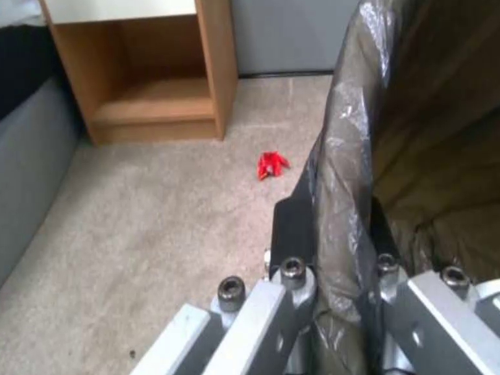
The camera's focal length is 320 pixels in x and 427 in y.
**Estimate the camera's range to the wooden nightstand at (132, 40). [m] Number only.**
1.151

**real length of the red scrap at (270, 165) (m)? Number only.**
0.085

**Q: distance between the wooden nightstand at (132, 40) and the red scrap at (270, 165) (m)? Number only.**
0.685

